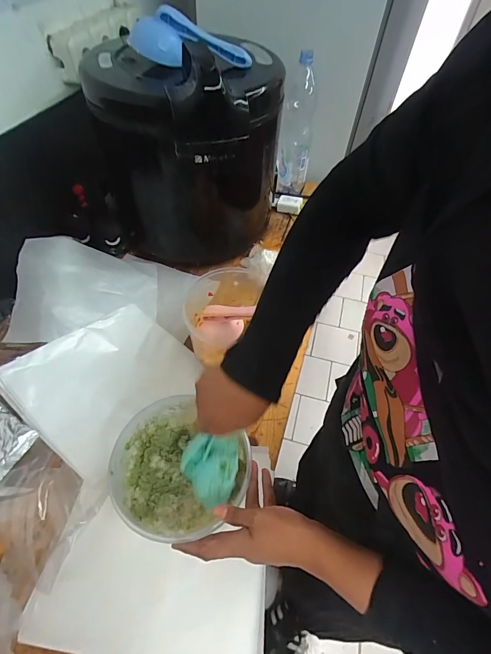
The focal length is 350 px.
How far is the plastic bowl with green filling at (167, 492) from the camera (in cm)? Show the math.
Endpoints: (181, 395), (181, 543)
Real size ≈ 20.4 cm
Size in the image = 543 − 395 = 148 px
Depth = focal length × real size / size in the image = 350 × 20.4 / 148 = 48.2 cm
